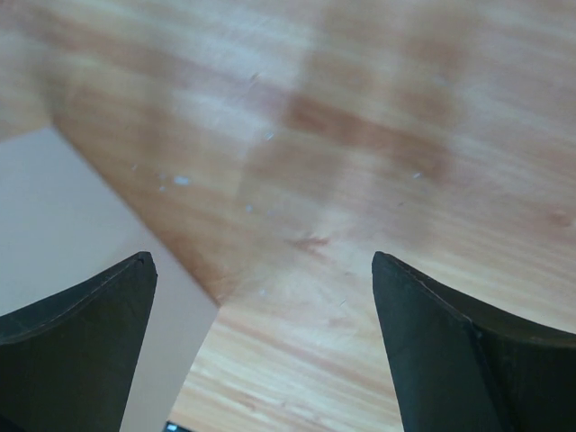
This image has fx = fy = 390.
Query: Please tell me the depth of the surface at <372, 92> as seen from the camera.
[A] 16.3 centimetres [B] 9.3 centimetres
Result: [A]
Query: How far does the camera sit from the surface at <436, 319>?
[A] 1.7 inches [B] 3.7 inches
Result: [B]
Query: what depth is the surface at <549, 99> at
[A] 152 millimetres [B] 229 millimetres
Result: [A]
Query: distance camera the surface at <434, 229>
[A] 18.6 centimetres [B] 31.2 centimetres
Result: [A]
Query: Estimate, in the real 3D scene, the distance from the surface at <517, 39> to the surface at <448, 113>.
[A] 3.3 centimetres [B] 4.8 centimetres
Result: [A]
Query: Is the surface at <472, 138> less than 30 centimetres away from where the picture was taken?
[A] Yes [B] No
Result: [A]
